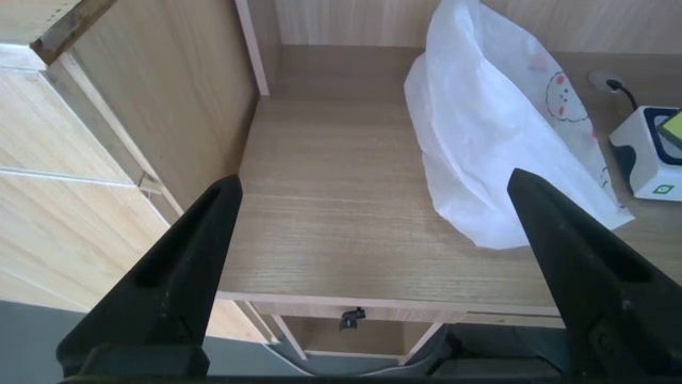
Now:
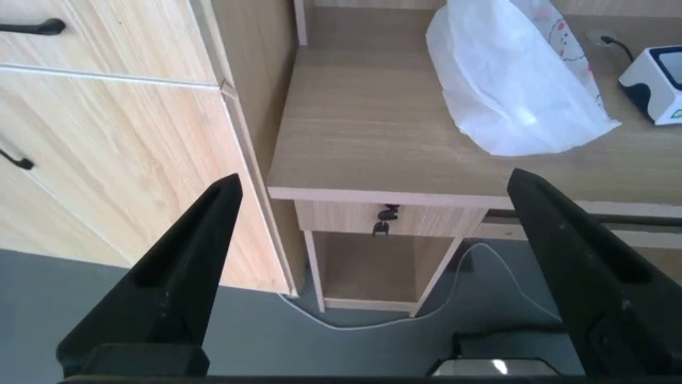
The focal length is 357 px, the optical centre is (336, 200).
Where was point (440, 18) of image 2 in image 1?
[419, 71]
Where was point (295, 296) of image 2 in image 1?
[275, 342]
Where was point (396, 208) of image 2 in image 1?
[364, 310]
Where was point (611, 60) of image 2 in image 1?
[616, 112]
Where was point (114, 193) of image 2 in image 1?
[55, 263]
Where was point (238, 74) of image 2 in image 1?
[164, 160]
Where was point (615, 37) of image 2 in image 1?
[622, 82]
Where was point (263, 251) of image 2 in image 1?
[231, 313]
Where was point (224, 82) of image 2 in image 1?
[143, 177]
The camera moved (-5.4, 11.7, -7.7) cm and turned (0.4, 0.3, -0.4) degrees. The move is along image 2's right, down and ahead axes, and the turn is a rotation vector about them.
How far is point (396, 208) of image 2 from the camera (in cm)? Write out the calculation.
In image 1: (364, 310)
Lens distortion: small
With the camera's turn undone = (364, 310) rotated by (-0.4, -0.3, 0.4) degrees = (361, 313)
Parallax in y = 313 − 208 = 105 px
Pixels from centre = 313 − 200 = 113 px
Depth = (focal length × move down − pixels from centre × move ahead) / parallax = (357 × 11.7 − 113 × (-7.7)) / 105 = (4176.9 − (-870.1)) / 105 = 5047 / 105 = 48.1 cm
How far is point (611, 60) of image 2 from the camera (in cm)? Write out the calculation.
In image 1: (616, 112)
Lens distortion: small
With the camera's turn undone = (616, 112) rotated by (-0.4, -0.3, 0.4) degrees = (613, 117)
Parallax in y = 117 − 60 = 57 px
Pixels from centre = 117 − 200 = -83 px
Depth = (focal length × move down − pixels from centre × move ahead) / parallax = (357 × 11.7 − (-83) × (-7.7)) / 57 = (4176.9 − 639.1) / 57 = 3537.8 / 57 = 62.1 cm
